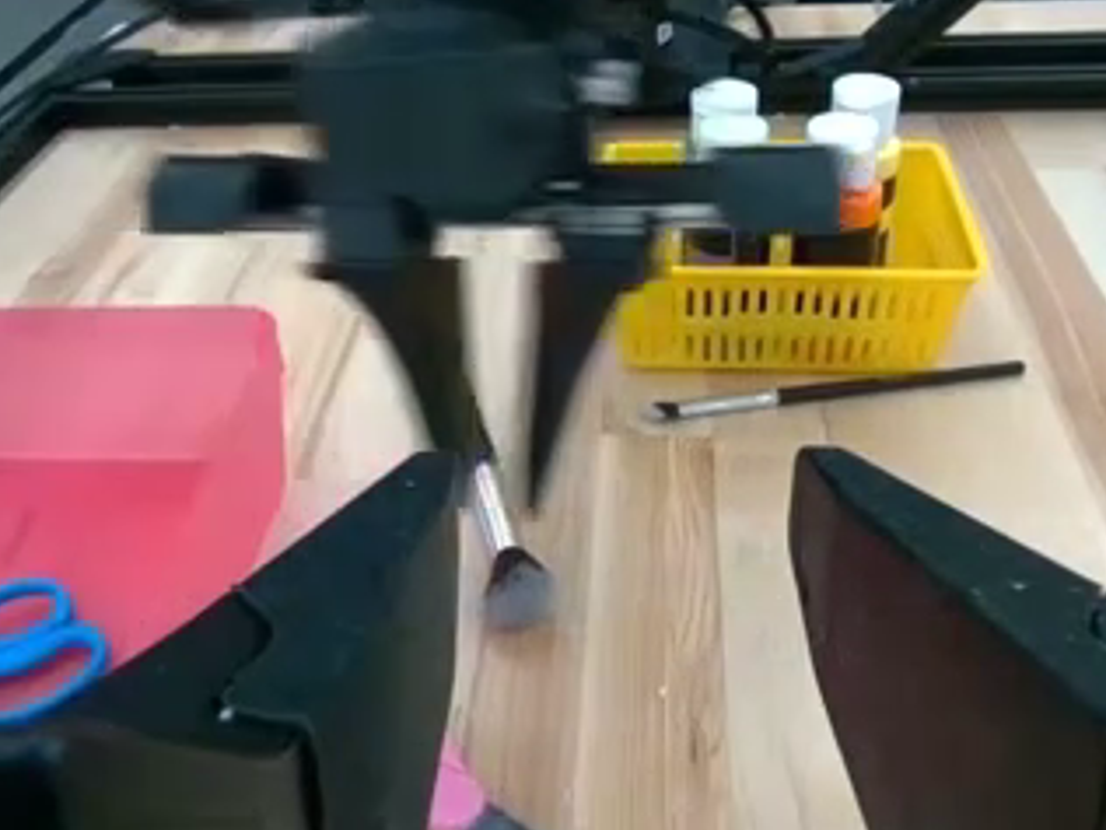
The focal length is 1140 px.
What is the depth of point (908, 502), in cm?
9.2
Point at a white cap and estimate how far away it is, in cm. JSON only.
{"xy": [862, 92], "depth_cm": 45.5}
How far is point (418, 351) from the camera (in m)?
0.300
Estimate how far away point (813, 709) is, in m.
0.338
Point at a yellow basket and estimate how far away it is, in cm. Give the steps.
Position in the image: (715, 316)
Edges: (631, 365), (976, 231)
Size in the image = √((976 − 631)² + (365 − 231)²) = 370 px
Actual size ≈ 14.9 cm
Distance = focal length × actual size / size in the image = 1140 × 14.9 / 370 = 45.9 cm
